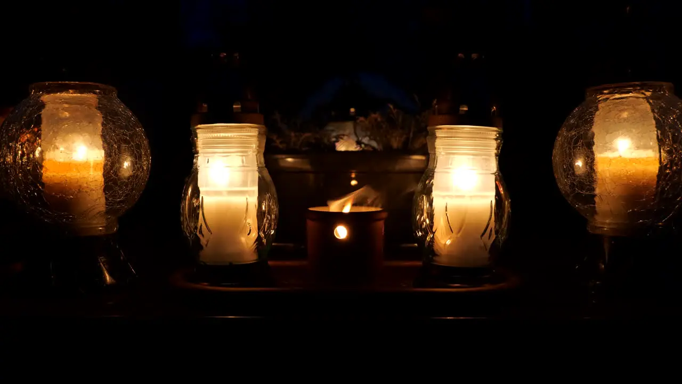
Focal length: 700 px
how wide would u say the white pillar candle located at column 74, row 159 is Somewhere near 6.5 cm.
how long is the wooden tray Around 39.6 cm, longest side.
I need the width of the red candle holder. About 9.3 cm.
